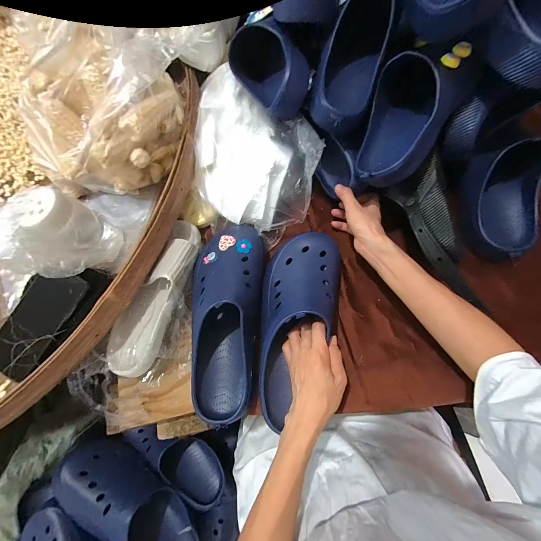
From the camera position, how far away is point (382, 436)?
0.44m

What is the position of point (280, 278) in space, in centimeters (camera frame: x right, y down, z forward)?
(1.5, 1.2, 41.2)

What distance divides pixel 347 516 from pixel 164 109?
2.034ft

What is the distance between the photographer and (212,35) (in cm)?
49.2

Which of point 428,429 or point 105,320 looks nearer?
point 105,320

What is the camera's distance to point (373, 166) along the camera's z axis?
1.310ft

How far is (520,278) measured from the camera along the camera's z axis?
42.8 centimetres

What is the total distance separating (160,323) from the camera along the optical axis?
1.323 ft

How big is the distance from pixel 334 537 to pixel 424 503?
10.7 cm

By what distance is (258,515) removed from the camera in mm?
307

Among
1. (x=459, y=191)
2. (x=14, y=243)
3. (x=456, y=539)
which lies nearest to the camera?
(x=456, y=539)

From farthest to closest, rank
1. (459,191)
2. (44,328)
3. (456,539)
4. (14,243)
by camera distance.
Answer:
(459,191) → (44,328) → (14,243) → (456,539)

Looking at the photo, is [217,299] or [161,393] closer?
[217,299]

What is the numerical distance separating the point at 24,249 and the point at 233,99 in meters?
0.39

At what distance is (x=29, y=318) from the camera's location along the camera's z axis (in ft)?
1.29

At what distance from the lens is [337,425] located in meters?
0.47

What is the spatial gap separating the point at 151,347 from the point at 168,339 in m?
0.03

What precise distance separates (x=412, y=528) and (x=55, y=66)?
739 mm

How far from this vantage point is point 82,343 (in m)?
0.36

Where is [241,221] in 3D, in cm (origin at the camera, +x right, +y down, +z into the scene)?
(-5.0, -8.5, 44.8)

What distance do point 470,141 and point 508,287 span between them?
0.24 metres

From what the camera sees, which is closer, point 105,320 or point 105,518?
point 105,320

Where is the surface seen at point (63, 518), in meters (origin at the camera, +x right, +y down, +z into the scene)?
(-0.361, 0.433, 0.456)
